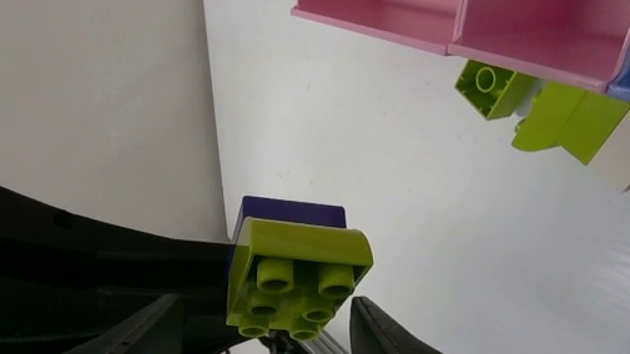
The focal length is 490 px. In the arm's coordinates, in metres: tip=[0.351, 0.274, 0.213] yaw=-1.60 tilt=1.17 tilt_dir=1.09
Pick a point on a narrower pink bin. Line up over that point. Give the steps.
Narrower pink bin: at (549, 11)
Spot straight below the gripper: (265, 304)
Gap right in the picture ≈ -0.060 m, after correcting for the viewing angle (in raw pixels, the point is right of the landing spot)
Gap up in the picture ≈ 0.079 m
Picture right, in the arm's axes = (cos(yaw), sin(yaw)) = (cos(-1.60), sin(-1.60)) = (-0.029, -1.000)
Picture up, in the arm's axes = (-sin(yaw), cos(yaw)) = (1.000, -0.029)
Move = gap right * picture right + gap up * picture up = -0.060 * (-0.029, -1.000) + 0.079 * (1.000, -0.029) = (0.081, 0.058) m
Goal = tip + move = (0.351, 0.274) + (0.081, 0.058) = (0.432, 0.332) m
Length of the move = sqrt(0.081^2 + 0.058^2) = 0.100 m
Lined up before moving (within 0.02 m)? 0.100 >= 0.02, so no
